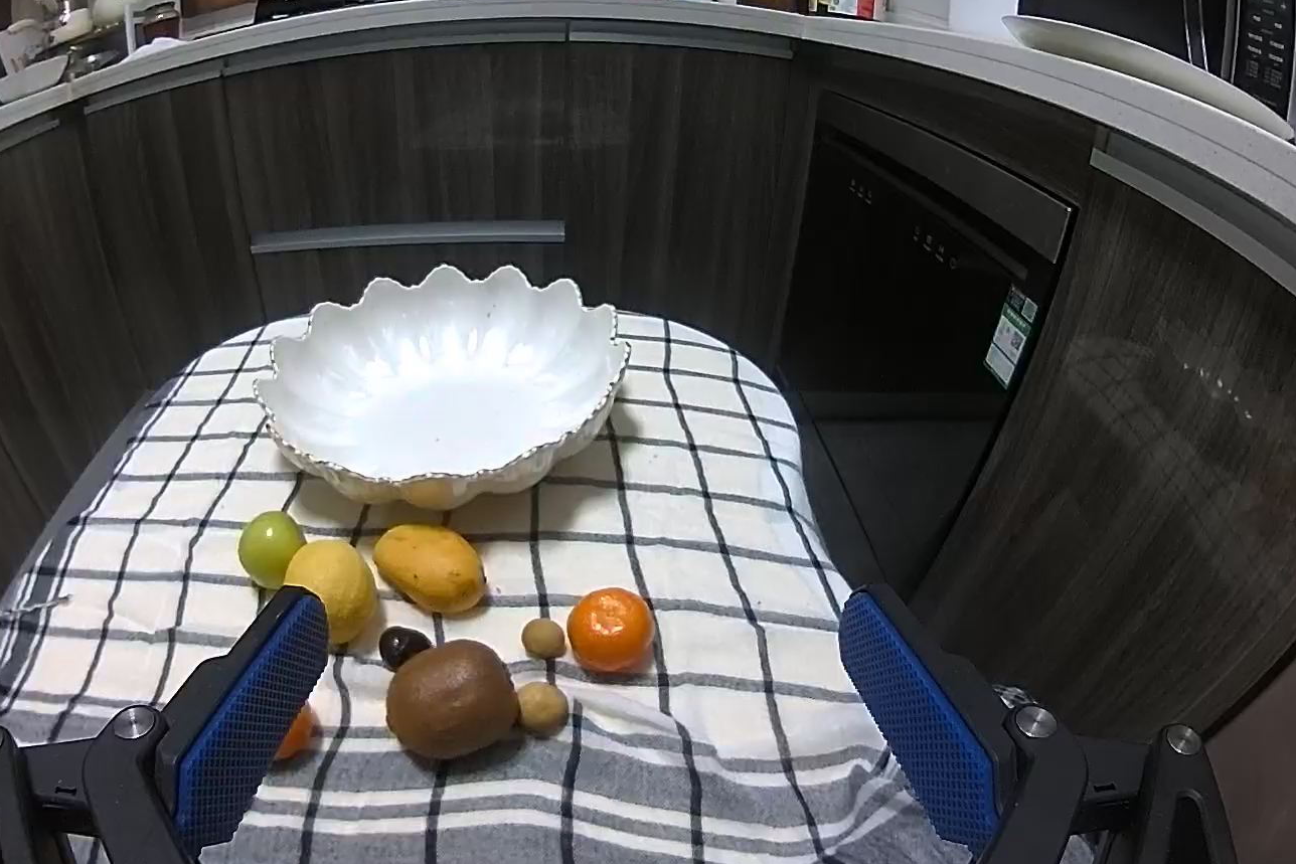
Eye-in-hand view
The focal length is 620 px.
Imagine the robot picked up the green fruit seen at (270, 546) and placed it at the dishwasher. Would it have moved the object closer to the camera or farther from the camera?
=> farther
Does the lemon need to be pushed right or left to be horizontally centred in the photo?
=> right
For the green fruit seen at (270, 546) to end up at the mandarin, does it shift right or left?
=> right
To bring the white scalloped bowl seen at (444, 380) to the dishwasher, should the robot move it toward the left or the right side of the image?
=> right
